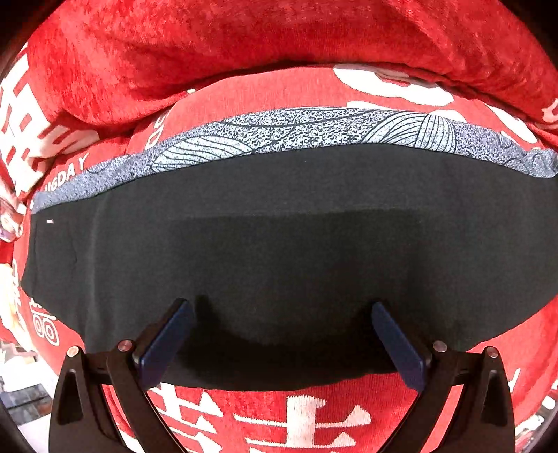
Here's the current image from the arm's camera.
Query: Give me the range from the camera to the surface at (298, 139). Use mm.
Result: 128
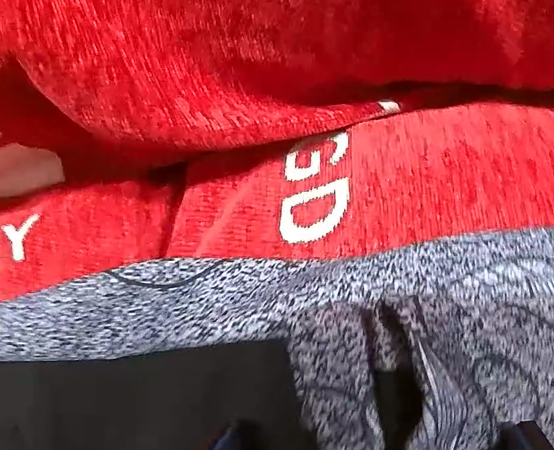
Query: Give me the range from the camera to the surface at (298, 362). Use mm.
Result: 110
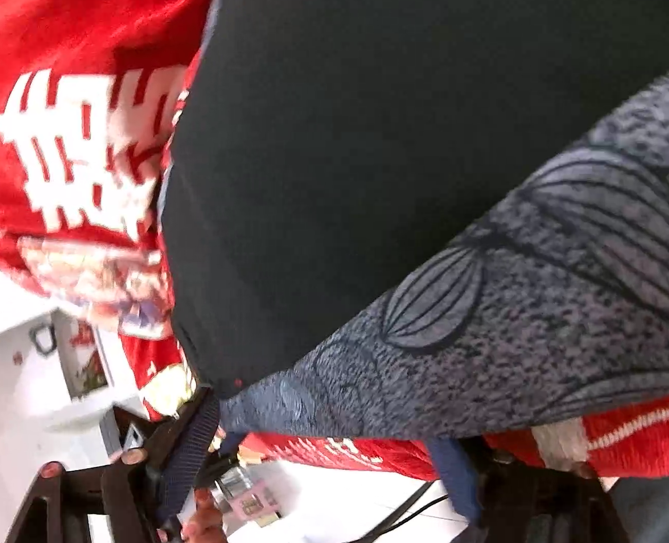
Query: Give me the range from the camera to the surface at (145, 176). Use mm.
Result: 451
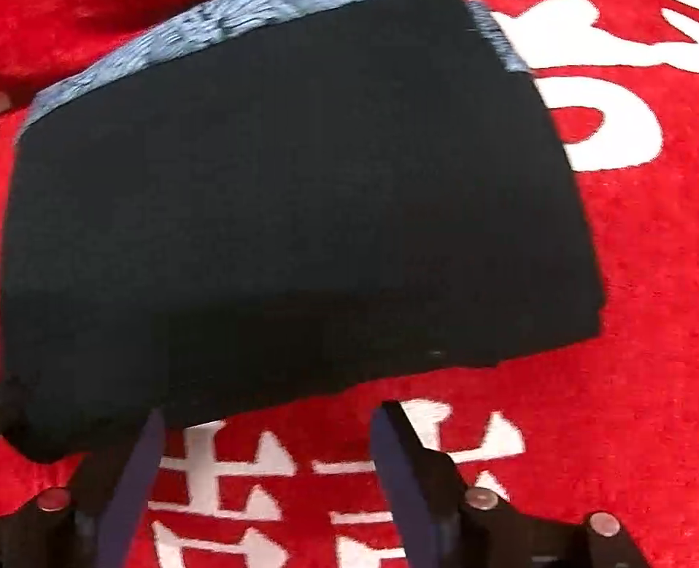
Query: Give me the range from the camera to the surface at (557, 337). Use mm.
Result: 145
